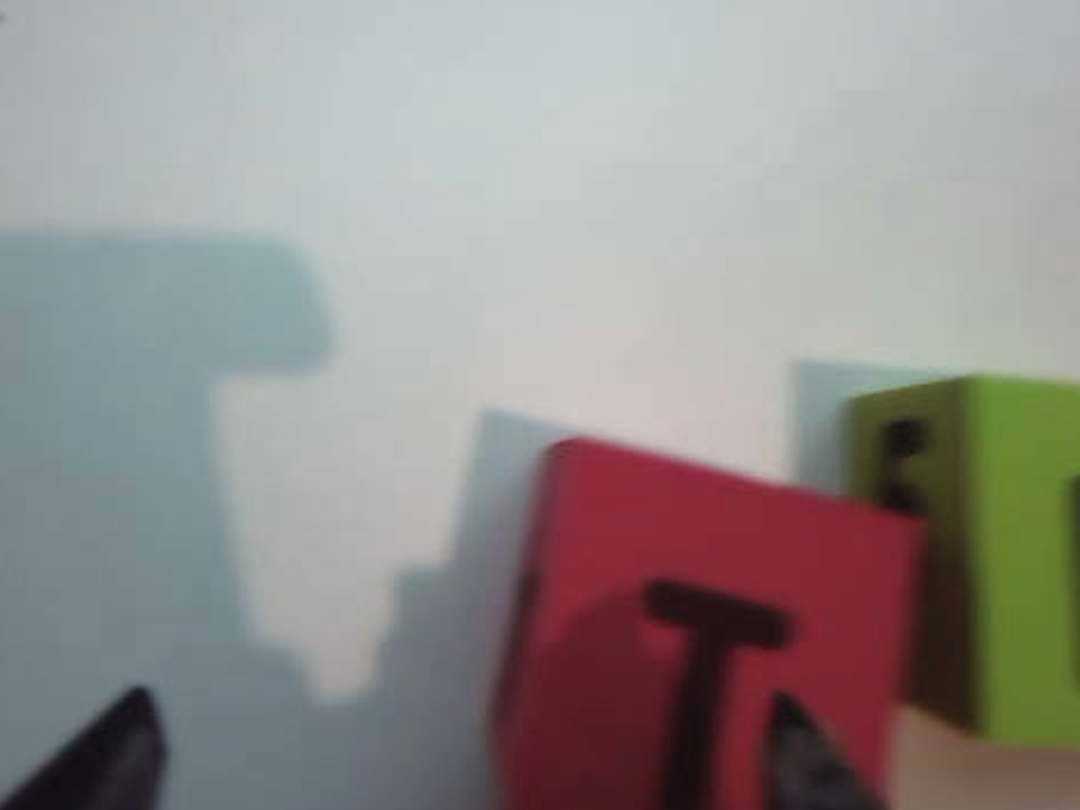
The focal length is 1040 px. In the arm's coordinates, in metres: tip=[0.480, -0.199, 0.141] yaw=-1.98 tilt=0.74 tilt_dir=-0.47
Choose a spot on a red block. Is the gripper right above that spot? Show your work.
Red block: at (687, 592)
Spot straight below the gripper: (474, 647)
Gap right in the picture ≈ 0.029 m
Gap up in the picture ≈ 0.011 m
Picture right, in the arm's axes = (cos(yaw), sin(yaw)) = (cos(-1.98), sin(-1.98)) = (-0.398, -0.917)
Picture up, in the arm's axes = (-sin(yaw), cos(yaw)) = (0.917, -0.398)
Move = gap right × picture right + gap up × picture up = 0.029 × (-0.398, -0.917) + 0.011 × (0.917, -0.398) = (-0.001, -0.031) m
Goal = tip + move = (0.480, -0.199) + (-0.001, -0.031) = (0.479, -0.230) m
Distance to move = √((-0.001)² + (-0.031)²) = 0.031 m
Lined up (within 0.02 m)? 0.031 ≥ 0.02, so no
